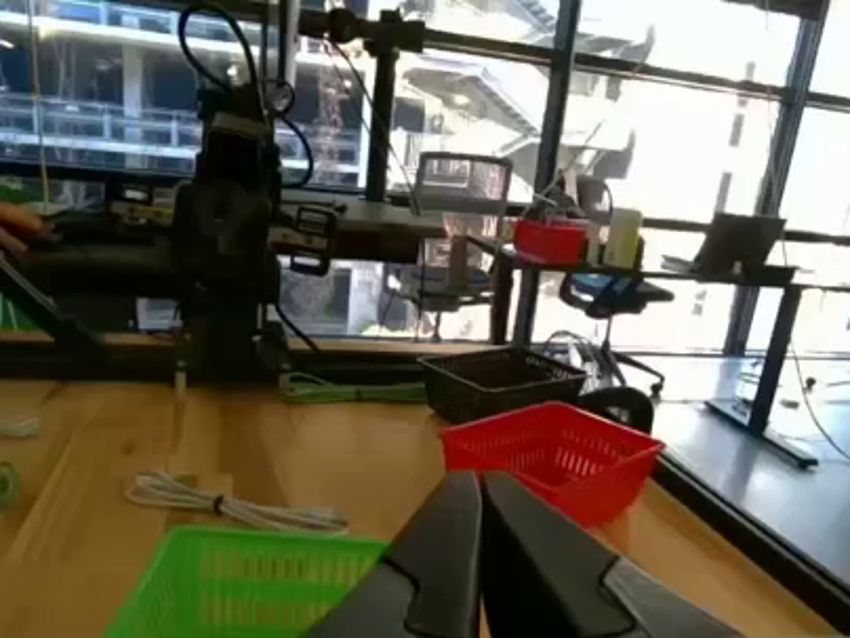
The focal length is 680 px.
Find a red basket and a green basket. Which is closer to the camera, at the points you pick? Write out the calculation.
Red basket: pixel (522, 434), depth ≈ 57.6 cm
Green basket: pixel (236, 588), depth ≈ 36.0 cm
Compare the depths: 36.0 < 57.6
Closer: green basket
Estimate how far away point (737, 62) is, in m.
3.845
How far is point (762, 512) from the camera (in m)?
2.556
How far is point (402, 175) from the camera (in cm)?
346.2
